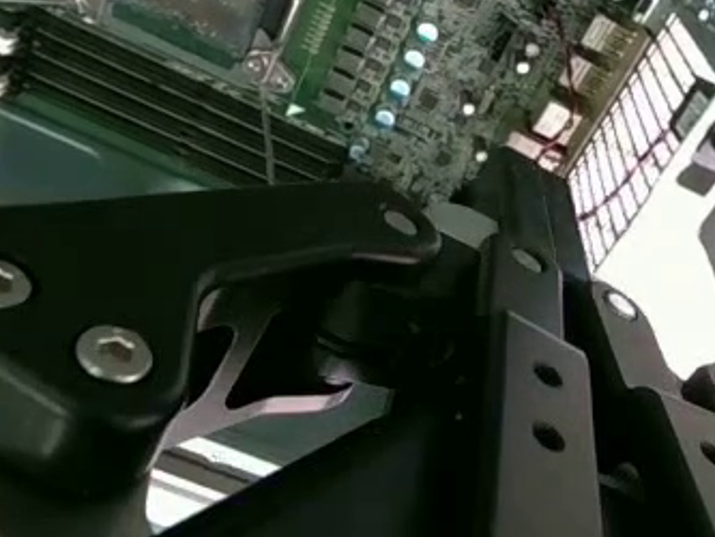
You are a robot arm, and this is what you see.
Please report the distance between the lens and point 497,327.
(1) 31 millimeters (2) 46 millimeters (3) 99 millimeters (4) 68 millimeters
(3)
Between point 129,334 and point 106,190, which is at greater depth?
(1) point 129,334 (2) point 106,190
(2)
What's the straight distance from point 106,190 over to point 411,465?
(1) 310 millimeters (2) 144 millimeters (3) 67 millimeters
(1)
